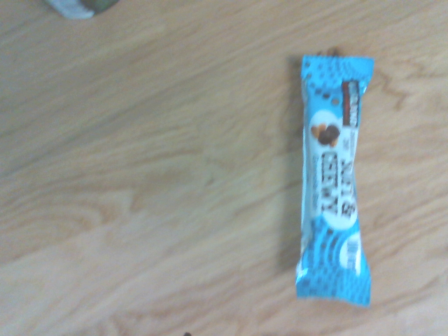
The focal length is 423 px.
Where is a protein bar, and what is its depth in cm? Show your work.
Location: (336, 179)
Edge pixels: (332, 298), (339, 57)
Apparent span = √((339 - 332)² + (298 - 57)²) = 241 px
True span ≈ 14.4 cm
Depth = focal length × true span / apparent span = 423 × 14.4 / 241 = 25.3 cm
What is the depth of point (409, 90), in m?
0.27
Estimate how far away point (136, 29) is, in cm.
28.7
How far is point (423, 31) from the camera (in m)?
0.27
